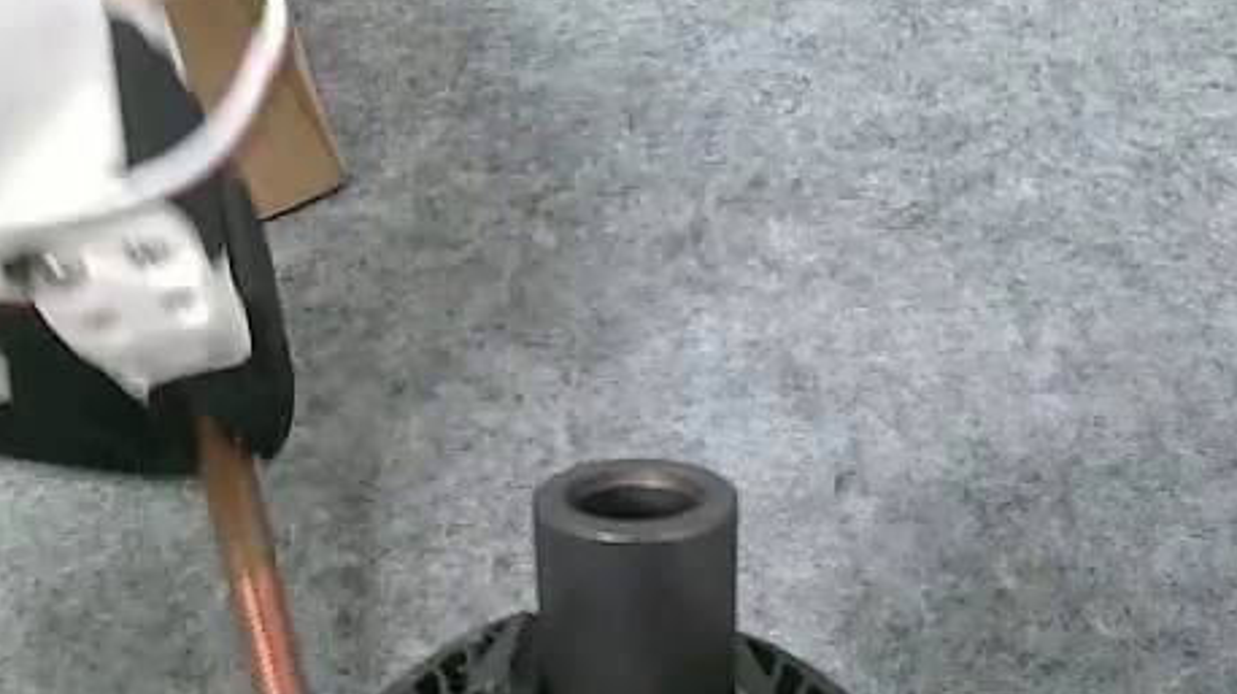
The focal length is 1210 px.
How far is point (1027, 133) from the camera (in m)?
0.28
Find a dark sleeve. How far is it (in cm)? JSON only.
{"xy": [636, 581], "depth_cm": 11.3}
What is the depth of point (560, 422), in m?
0.26
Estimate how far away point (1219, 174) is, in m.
0.27
